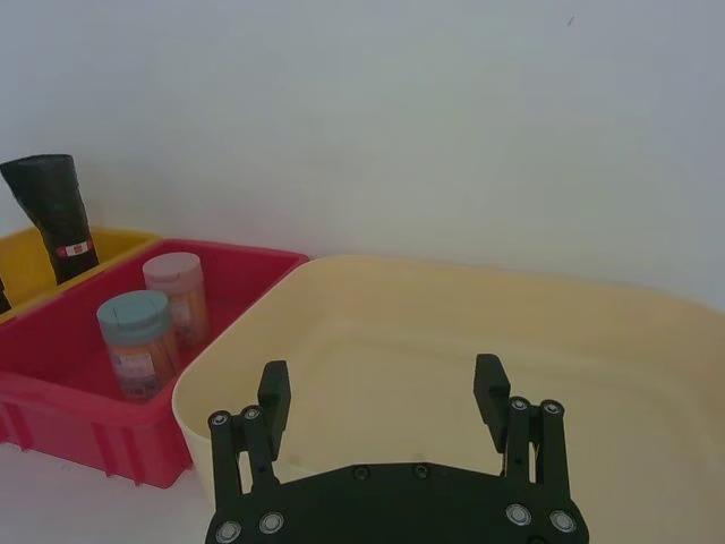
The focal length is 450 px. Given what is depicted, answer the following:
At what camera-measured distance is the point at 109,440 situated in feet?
0.88

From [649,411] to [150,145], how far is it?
1.698 feet

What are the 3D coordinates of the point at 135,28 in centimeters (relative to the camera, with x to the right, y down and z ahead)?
(-21.5, -22.8, 41.2)

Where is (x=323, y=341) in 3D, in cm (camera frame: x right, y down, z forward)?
(-3.9, 6.6, 42.6)

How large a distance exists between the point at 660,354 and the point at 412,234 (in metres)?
0.23

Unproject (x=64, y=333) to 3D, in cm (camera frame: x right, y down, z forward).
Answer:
(-25.5, 5.2, 37.5)

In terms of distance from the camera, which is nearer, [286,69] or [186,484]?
[186,484]

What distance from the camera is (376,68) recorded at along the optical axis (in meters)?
0.37

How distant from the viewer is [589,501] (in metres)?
0.28

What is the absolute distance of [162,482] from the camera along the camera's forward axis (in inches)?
11.12

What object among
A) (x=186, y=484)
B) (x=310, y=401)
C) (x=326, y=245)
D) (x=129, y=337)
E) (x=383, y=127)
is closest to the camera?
(x=186, y=484)

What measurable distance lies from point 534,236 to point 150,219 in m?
0.41

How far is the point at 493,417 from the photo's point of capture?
0.15 meters

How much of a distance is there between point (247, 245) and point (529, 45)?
323mm

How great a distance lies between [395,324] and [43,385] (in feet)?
0.92

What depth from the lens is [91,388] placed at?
36.7 centimetres

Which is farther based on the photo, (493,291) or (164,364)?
(493,291)

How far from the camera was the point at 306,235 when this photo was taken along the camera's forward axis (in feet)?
1.49

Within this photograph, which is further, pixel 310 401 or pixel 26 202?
pixel 26 202

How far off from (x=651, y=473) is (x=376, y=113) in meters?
0.34

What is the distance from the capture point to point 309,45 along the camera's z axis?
37.8cm

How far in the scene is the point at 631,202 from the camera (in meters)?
0.36

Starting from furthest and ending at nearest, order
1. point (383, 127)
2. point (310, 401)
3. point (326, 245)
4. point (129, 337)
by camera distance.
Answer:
point (326, 245) > point (383, 127) > point (310, 401) > point (129, 337)
